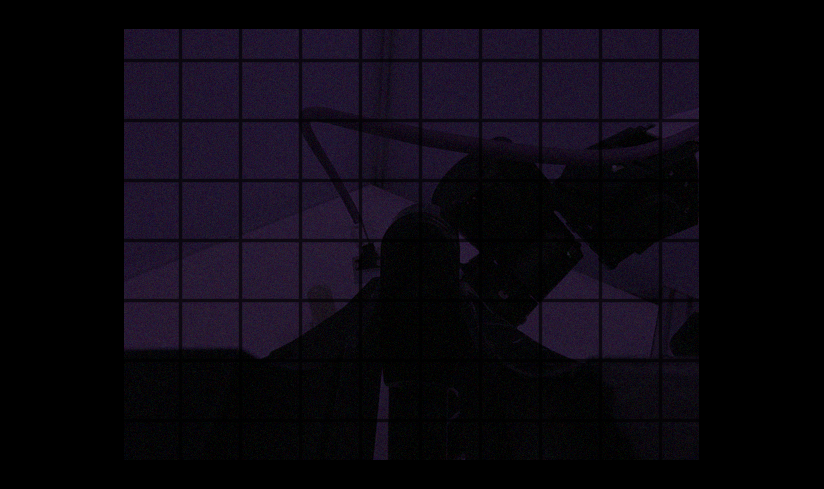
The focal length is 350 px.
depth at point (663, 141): 20 centimeters
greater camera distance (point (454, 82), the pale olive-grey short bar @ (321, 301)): point (454, 82)
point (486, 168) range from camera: 22 centimeters
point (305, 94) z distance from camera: 71 centimeters
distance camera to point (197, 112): 56 centimeters
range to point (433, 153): 87 centimeters
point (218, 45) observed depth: 55 centimeters
